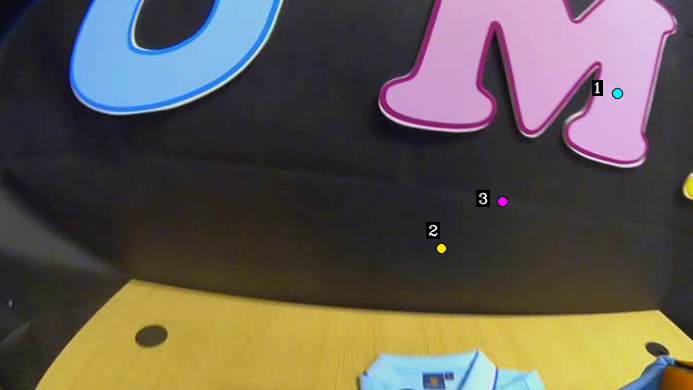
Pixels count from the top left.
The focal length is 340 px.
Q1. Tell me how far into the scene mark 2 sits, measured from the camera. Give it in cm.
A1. 39.7

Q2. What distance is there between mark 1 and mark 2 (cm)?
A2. 31.2

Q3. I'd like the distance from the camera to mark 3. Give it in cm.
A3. 35.8

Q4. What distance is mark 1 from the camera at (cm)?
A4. 28.2

